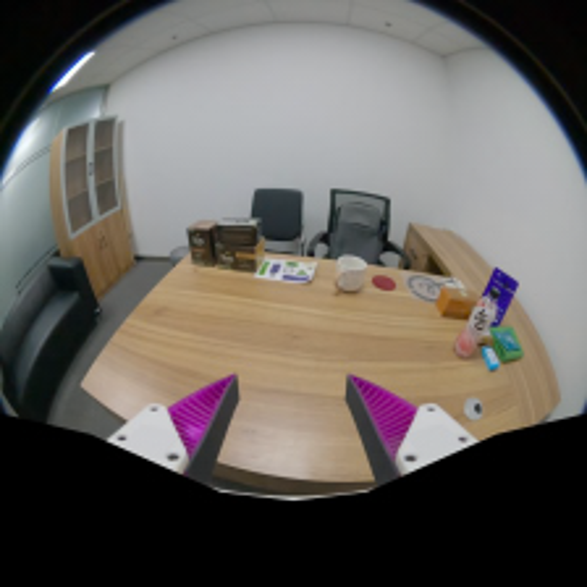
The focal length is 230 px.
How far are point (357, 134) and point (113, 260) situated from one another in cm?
256.5

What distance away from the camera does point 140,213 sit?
197.8 cm

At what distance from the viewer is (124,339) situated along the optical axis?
1.606 feet

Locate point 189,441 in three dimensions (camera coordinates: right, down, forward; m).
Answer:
(-0.046, 0.066, 0.077)

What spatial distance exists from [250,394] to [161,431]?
14.47 inches

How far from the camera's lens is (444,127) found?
117.6cm

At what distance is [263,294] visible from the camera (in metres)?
0.675

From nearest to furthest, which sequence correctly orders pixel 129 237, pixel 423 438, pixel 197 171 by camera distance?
pixel 423 438 < pixel 197 171 < pixel 129 237

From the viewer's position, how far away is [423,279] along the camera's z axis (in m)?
0.794

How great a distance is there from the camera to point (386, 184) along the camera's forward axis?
1.609 meters

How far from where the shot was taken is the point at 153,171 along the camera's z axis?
170.9cm

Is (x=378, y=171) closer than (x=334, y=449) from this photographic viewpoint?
No

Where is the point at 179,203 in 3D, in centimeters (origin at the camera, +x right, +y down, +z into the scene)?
(-110.6, -86.7, 189.7)

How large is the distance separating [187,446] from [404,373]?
501 millimetres

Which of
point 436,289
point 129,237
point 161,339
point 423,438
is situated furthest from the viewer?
point 129,237

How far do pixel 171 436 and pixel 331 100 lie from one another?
1.990 metres

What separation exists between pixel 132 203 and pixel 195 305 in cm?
222.6

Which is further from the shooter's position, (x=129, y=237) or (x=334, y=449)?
(x=129, y=237)

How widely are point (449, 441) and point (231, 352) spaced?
0.487 metres

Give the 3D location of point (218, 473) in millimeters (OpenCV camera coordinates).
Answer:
(-152, 364, 332)

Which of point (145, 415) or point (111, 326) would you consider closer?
point (145, 415)

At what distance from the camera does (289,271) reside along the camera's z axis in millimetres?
788

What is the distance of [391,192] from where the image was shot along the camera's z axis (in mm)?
1637
